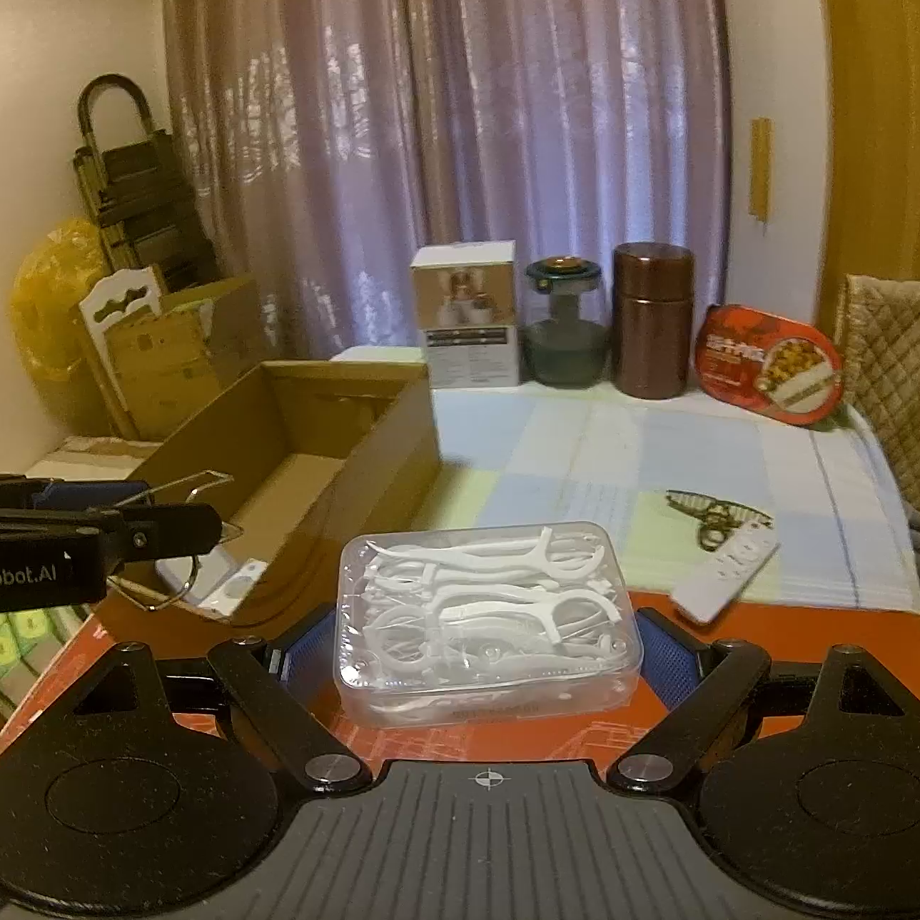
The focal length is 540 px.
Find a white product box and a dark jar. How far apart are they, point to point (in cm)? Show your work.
White product box: pixel (466, 315), depth ≈ 67.2 cm
Dark jar: pixel (564, 323), depth ≈ 66.8 cm
Gap in the image plane ≈ 12.8 cm
Depth gap = 67.2 - 66.8 = 0.4 cm
Straight-line distance = sqrt(gap in the image plane^2 + depth gap^2) = sqrt(12.8^2 + 0.4^2) = 12.8 cm
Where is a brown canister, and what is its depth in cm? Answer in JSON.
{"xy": [654, 321], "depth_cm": 62.7}
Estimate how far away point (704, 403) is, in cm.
66.3
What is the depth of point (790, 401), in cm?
59.7
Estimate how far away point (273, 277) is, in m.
1.733
